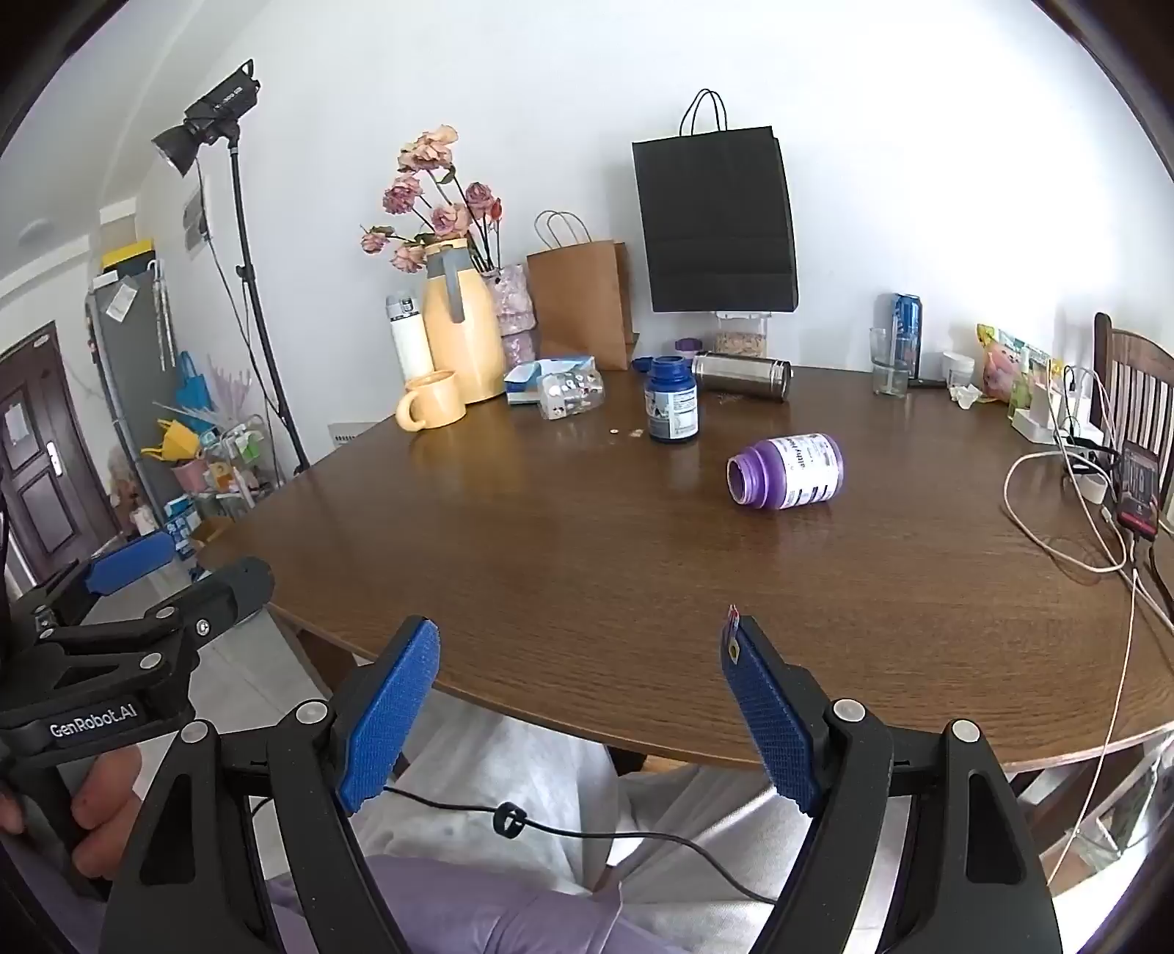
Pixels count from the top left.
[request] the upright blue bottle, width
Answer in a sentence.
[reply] It's about 6.3 cm across.
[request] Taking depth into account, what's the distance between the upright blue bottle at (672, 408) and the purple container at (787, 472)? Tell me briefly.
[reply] About 19.2 cm, straight-line.
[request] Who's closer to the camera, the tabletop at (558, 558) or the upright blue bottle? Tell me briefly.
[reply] Looks like the tabletop.
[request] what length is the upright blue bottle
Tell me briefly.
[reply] 10.4 cm end to end.
